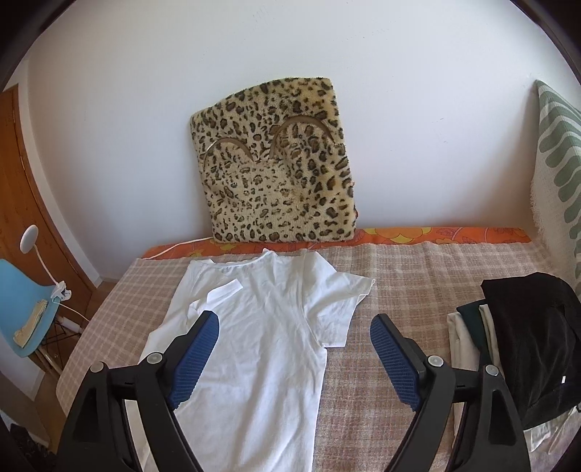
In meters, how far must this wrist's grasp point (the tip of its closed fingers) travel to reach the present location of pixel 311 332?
0.221

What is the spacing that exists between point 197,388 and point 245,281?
0.226 meters

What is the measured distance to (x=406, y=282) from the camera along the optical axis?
1.134ft

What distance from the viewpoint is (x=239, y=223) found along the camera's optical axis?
53.3 cm

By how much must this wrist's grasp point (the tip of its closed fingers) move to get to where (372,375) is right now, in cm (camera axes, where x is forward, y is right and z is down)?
(12.7, 10.6, 13.3)

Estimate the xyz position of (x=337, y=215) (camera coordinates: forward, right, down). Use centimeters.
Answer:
(44.6, 9.0, -7.0)

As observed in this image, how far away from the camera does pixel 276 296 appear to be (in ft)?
1.267

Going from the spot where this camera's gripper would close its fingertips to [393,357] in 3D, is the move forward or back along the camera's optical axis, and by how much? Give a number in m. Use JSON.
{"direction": "back", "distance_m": 0.050}

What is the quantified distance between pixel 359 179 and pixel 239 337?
416 millimetres

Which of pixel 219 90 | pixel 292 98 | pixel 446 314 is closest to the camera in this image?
pixel 446 314

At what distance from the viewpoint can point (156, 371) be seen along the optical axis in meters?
0.060

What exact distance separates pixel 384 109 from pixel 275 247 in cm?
38.9

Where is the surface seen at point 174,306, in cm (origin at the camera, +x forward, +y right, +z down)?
(42.8, -25.9, 12.4)

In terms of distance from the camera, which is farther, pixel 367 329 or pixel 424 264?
pixel 424 264

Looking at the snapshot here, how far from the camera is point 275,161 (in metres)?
0.442

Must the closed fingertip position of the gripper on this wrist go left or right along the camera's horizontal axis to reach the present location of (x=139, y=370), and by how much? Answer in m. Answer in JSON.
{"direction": "left", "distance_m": 0.057}

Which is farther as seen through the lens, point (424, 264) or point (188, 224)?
point (188, 224)

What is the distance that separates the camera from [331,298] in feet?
1.166

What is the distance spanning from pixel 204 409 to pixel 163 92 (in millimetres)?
701

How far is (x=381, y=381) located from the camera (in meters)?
0.245

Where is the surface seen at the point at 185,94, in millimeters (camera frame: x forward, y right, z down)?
(403, -264, -383)

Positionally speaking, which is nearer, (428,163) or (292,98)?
(292,98)

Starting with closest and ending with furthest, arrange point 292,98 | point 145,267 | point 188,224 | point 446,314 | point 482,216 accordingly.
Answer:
1. point 446,314
2. point 292,98
3. point 482,216
4. point 145,267
5. point 188,224

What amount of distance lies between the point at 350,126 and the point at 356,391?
18.66 inches

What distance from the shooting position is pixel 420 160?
416mm

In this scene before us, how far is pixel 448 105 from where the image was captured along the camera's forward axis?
308 millimetres

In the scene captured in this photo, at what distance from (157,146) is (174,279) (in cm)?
39.6
